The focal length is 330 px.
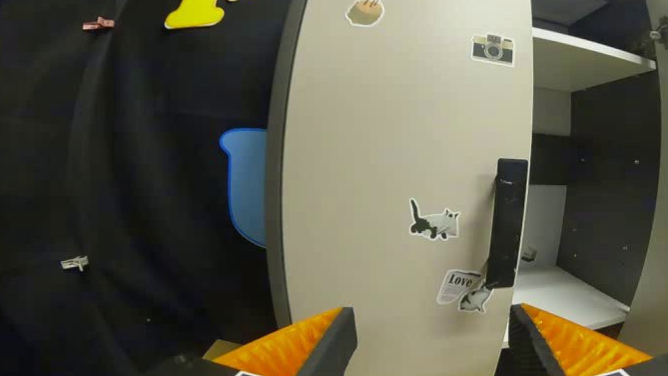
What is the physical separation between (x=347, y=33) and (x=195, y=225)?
2.083 feet

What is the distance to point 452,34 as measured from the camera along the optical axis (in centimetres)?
27.4

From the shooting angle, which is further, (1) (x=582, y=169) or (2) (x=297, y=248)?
(1) (x=582, y=169)

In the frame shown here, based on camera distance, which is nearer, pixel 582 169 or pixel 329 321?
pixel 329 321

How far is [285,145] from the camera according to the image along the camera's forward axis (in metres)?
0.310

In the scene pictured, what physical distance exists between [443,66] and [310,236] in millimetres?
234

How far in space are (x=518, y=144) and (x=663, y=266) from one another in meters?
0.309

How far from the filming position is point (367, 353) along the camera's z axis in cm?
33.3

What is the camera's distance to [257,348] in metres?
0.116

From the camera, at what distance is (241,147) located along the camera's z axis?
69.2 centimetres

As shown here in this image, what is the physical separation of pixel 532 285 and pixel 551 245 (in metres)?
0.140

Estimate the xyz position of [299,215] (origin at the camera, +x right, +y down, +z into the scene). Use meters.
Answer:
(-0.036, 0.031, 0.317)

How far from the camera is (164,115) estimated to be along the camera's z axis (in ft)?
2.302

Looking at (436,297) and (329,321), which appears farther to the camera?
(436,297)

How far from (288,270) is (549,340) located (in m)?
0.270

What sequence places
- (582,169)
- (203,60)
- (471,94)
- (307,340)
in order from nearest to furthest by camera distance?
(307,340), (471,94), (582,169), (203,60)

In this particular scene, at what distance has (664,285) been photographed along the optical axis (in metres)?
0.237

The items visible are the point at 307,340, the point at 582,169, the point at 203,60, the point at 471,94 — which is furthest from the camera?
the point at 203,60

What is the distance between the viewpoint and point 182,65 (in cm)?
68.3

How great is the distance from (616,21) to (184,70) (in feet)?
3.057

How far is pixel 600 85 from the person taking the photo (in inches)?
15.79

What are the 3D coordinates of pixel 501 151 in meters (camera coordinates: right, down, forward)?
(0.164, -0.040, 0.282)

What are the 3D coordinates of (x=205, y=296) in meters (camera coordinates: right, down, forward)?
(-0.363, 0.323, 0.767)
